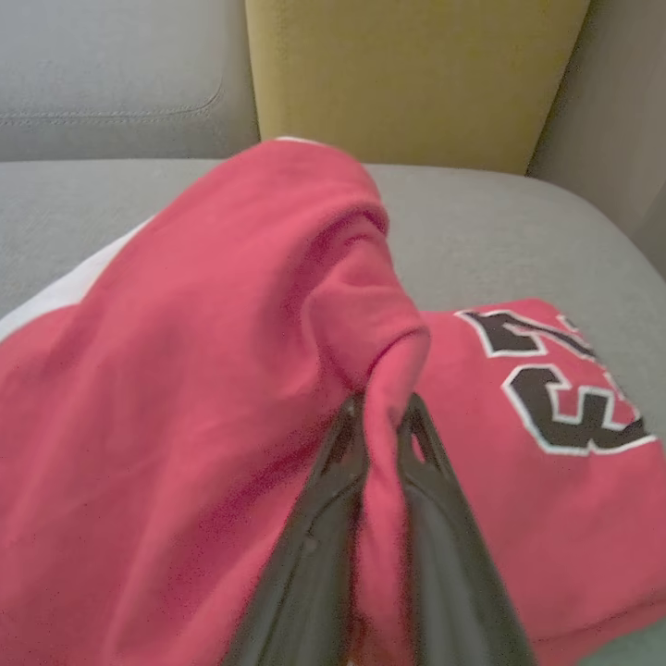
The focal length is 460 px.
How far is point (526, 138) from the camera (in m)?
0.498
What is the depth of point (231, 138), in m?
0.517
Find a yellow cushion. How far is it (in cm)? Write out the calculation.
Position in the image: (414, 81)
Edges: (254, 86), (556, 86)
Size in pixels = 556 - 254 = 302 px
Real size ≈ 30.0 cm
Distance from the camera = focal length · real size / size in pixels = 460 · 30.0 / 302 = 45.7 cm
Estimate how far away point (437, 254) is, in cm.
31.7
